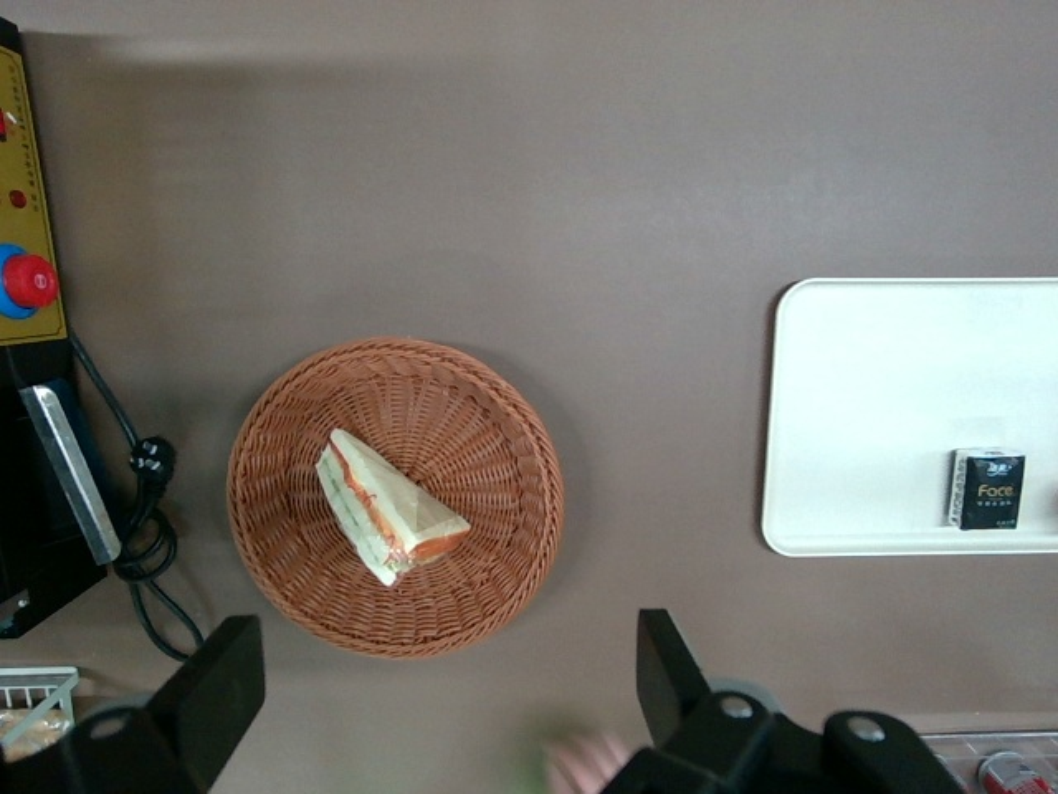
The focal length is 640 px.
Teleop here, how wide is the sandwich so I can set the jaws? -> Around 2.8 inches across.
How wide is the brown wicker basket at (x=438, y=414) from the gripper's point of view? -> About 11.4 inches.
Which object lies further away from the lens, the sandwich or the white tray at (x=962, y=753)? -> The white tray, it's more distant.
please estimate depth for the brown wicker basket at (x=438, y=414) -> That's 23.3 inches.
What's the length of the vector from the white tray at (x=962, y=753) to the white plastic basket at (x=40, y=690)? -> I get 36.8 inches.
